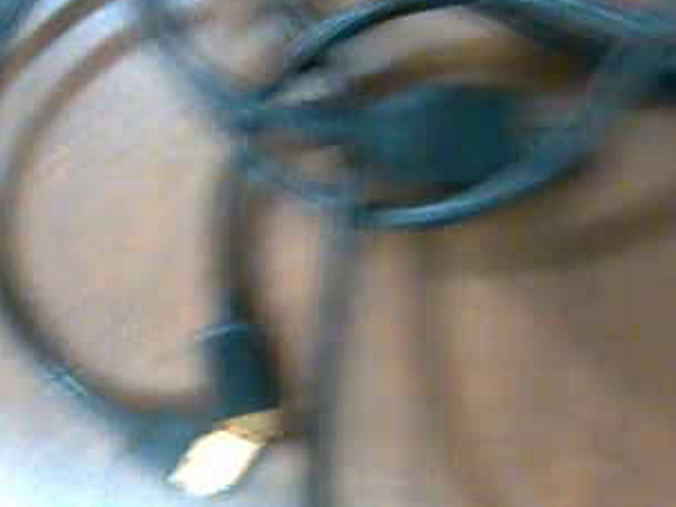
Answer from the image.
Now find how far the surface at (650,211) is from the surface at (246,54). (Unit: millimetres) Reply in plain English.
The surface at (650,211) lies at a distance from the surface at (246,54) of about 100 millimetres.
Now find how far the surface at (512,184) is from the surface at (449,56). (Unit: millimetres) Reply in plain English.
The surface at (512,184) lies at a distance from the surface at (449,56) of about 37 millimetres.
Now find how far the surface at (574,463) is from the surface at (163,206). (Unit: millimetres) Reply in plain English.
The surface at (574,463) lies at a distance from the surface at (163,206) of about 113 millimetres.
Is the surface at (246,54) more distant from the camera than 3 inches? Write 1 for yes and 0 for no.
1
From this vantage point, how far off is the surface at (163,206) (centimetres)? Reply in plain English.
The surface at (163,206) has a depth from the camera of 18.4 centimetres.
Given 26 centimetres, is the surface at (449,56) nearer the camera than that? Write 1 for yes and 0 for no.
1
